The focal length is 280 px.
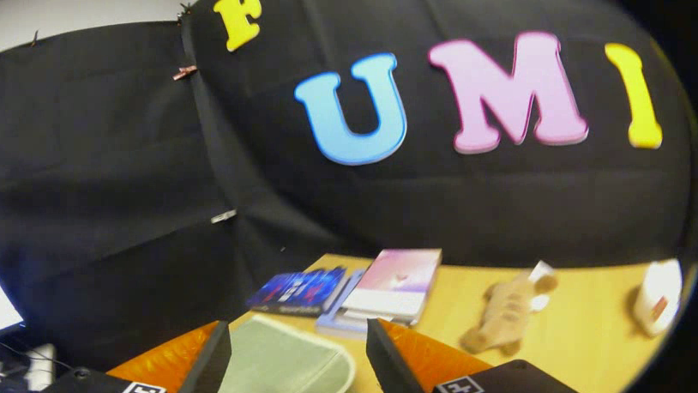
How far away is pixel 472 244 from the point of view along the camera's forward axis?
28.41 inches

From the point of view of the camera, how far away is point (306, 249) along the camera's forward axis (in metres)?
1.04

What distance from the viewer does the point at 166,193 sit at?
907mm

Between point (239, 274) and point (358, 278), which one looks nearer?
point (358, 278)

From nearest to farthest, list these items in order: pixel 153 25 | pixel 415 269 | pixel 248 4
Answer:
1. pixel 415 269
2. pixel 248 4
3. pixel 153 25

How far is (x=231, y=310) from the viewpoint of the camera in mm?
961

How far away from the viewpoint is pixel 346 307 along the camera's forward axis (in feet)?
1.68

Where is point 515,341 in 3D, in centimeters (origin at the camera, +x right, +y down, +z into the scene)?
(30.4, 27.2, 35.7)

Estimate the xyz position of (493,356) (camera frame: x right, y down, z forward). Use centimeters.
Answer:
(27.8, 31.5, 37.6)

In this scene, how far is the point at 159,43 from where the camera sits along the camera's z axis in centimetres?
93.8

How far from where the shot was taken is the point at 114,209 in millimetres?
734

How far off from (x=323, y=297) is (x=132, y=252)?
2.354 feet

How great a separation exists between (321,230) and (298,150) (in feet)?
1.09

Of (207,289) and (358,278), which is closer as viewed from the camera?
(358,278)

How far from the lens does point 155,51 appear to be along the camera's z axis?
0.93 metres

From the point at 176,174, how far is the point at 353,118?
72.5cm

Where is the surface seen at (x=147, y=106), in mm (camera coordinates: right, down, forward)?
(-810, -448, 889)

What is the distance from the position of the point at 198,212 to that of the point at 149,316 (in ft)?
1.67

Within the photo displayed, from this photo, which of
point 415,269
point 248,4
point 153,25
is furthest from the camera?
point 153,25

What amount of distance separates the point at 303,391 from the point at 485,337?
0.32 metres

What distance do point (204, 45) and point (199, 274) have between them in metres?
1.13

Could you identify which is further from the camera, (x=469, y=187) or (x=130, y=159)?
(x=130, y=159)

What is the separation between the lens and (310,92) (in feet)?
2.65
